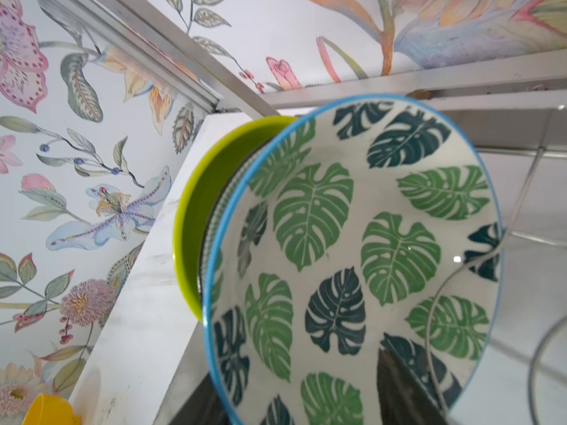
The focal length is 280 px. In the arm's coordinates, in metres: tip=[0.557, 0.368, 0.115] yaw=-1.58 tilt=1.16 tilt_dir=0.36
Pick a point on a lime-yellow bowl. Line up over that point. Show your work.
Lime-yellow bowl: pixel (230, 152)
Going straight down, the gripper lands at: (354, 371)
Gap right in the image: about -0.015 m
Gap up in the image: about 0.079 m
Image right, in the arm's axes = (cos(yaw), sin(yaw)) = (cos(-1.58), sin(-1.58)) = (-0.009, -1.000)
Image up, in the arm's axes = (-sin(yaw), cos(yaw)) = (1.000, -0.009)
Move = gap right * image right + gap up * image up = -0.015 * (-0.009, -1.000) + 0.079 * (1.000, -0.009) = (0.079, 0.014) m
Goal = tip + move = (0.557, 0.368) + (0.079, 0.014) = (0.636, 0.382) m
Distance to move = sqrt(0.079^2 + 0.014^2) = 0.080 m
Already lined up (within 0.02 m)? 0.080 >= 0.02, so no
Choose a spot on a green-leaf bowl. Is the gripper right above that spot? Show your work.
Green-leaf bowl: pixel (361, 208)
Going straight down, the gripper lands at: (354, 371)
Gap right in the image: about 0.018 m
Gap up in the image: about 0.064 m
Image right, in the arm's axes = (cos(yaw), sin(yaw)) = (cos(-1.58), sin(-1.58)) = (-0.009, -1.000)
Image up, in the arm's axes = (-sin(yaw), cos(yaw)) = (1.000, -0.009)
Move = gap right * image right + gap up * image up = 0.018 * (-0.009, -1.000) + 0.064 * (1.000, -0.009) = (0.064, -0.019) m
Goal = tip + move = (0.557, 0.368) + (0.064, -0.019) = (0.621, 0.349) m
Distance to move = sqrt(0.064^2 + (-0.019)^2) = 0.067 m
Lined up (within 0.02 m)? 0.067 >= 0.02, so no
